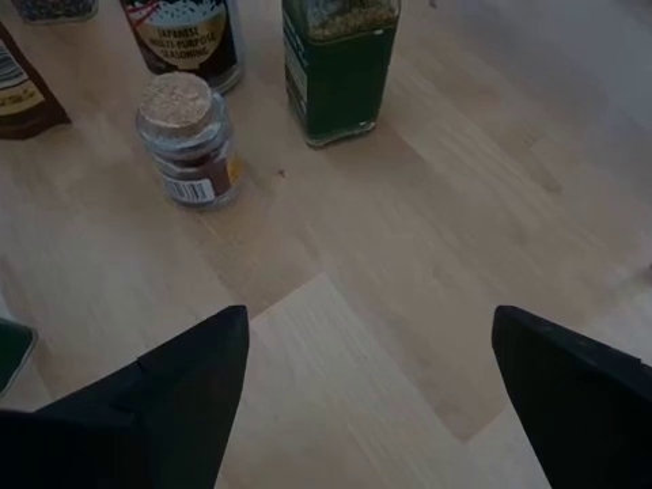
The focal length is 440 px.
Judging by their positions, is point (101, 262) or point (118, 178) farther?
point (118, 178)

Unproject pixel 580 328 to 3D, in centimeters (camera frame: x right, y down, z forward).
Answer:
(12.5, 4.1, 21.2)

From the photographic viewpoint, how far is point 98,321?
0.206 meters

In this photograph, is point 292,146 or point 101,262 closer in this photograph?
point 101,262

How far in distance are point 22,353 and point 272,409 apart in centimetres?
11.4

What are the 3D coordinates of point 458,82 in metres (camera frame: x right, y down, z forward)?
(0.085, -0.103, 0.280)

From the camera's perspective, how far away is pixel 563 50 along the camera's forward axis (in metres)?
0.297

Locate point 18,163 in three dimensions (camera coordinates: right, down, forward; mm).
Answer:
(-168, -44, 241)

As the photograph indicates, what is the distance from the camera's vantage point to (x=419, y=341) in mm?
207

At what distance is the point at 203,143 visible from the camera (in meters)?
0.191

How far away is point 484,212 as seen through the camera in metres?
0.239

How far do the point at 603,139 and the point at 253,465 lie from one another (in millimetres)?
266

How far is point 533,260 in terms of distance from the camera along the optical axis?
0.227 meters

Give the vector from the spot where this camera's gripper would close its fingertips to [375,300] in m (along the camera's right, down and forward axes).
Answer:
(0.012, 0.008, 0.106)

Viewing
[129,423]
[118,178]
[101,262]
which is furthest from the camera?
[118,178]

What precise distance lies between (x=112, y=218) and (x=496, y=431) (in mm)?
212

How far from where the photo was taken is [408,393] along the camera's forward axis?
0.197 meters

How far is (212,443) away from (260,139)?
7.77 inches

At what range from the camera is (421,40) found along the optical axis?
295mm

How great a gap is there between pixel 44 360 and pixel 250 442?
10.0cm

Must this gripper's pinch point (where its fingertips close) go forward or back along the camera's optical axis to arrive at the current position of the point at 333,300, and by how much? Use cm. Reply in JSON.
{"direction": "forward", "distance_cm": 10.5}

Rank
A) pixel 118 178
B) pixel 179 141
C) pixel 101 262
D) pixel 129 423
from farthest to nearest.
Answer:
pixel 118 178
pixel 101 262
pixel 179 141
pixel 129 423

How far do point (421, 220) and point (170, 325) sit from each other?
136 millimetres

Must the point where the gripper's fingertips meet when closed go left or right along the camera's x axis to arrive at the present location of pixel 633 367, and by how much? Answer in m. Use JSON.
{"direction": "right", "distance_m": 0.038}

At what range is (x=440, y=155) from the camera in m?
0.254

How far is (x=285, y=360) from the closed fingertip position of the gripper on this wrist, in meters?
0.103

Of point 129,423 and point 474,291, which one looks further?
point 474,291
